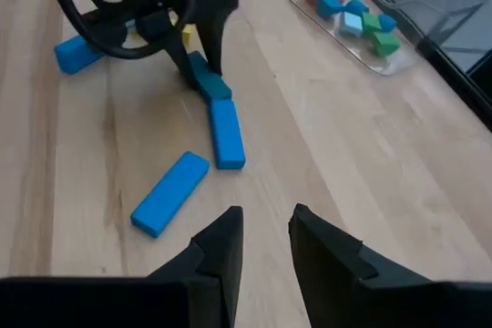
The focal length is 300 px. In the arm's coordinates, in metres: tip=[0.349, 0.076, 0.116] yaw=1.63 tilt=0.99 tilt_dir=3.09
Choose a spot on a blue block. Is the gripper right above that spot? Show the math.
Blue block: pixel (152, 215)
Going straight down, the gripper lands at: (225, 294)
Gap right in the image ≈ -0.058 m
Gap up in the image ≈ 0.049 m
Image right, in the arm's axes = (cos(yaw), sin(yaw)) = (cos(1.63), sin(1.63)) = (-0.059, 0.998)
Image up, in the arm's axes = (-sin(yaw), cos(yaw)) = (-0.998, -0.059)
Move = gap right * image right + gap up * image up = -0.058 * (-0.059, 0.998) + 0.049 * (-0.998, -0.059) = (-0.045, -0.061) m
Target = tip + move = (0.349, 0.076) + (-0.045, -0.061) = (0.304, 0.015) m
Distance to move = sqrt((-0.045)^2 + (-0.061)^2) = 0.076 m
Lined up (within 0.02 m)? 0.076 >= 0.02, so no
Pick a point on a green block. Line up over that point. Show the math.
Green block: pixel (385, 41)
Going straight down, the gripper lands at: (225, 294)
Gap right in the image ≈ 0.231 m
Gap up in the image ≈ 0.363 m
Image right, in the arm's axes = (cos(yaw), sin(yaw)) = (cos(1.63), sin(1.63)) = (-0.059, 0.998)
Image up, in the arm's axes = (-sin(yaw), cos(yaw)) = (-0.998, -0.059)
Move = gap right * image right + gap up * image up = 0.231 * (-0.059, 0.998) + 0.363 * (-0.998, -0.059) = (-0.376, 0.209) m
Target = tip + move = (0.349, 0.076) + (-0.376, 0.209) = (-0.027, 0.285) m
Distance to move = sqrt((-0.376)^2 + 0.209^2) = 0.430 m
Lined up before the move (within 0.02 m)? 0.430 >= 0.02, so no
